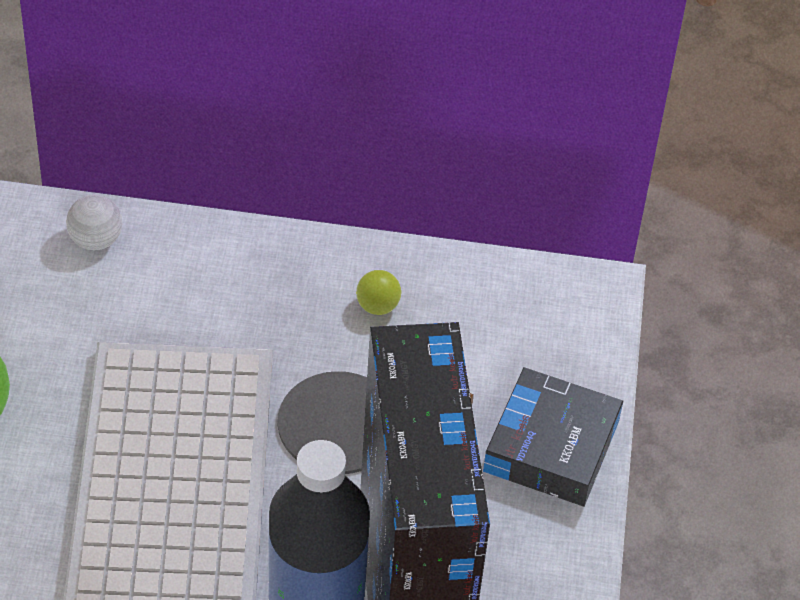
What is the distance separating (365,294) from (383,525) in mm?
321

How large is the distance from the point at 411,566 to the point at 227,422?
0.299 metres

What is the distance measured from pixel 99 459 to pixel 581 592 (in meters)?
0.352

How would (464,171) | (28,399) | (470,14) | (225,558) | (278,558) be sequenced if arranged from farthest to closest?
(464,171) > (470,14) > (28,399) > (225,558) > (278,558)

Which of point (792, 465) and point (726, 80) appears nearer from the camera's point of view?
point (792, 465)

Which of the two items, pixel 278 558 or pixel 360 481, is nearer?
pixel 278 558

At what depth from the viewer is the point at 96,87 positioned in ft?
6.476

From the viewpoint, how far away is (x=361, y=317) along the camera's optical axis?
5.468ft

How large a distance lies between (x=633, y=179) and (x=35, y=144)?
38.36 inches

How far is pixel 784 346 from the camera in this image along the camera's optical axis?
8.358 feet

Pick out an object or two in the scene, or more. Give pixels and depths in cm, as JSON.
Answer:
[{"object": "box", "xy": [553, 436], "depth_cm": 157.2}]

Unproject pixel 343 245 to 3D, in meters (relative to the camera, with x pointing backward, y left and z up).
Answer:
(-1.710, 0.044, 0.043)

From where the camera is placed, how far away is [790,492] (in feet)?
7.939

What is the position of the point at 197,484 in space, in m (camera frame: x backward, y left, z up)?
(-1.548, 0.143, -0.130)

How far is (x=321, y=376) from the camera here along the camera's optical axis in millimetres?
1625

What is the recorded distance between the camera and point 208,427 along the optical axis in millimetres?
1576

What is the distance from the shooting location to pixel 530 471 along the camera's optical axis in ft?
5.118

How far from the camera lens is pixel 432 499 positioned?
1.300m
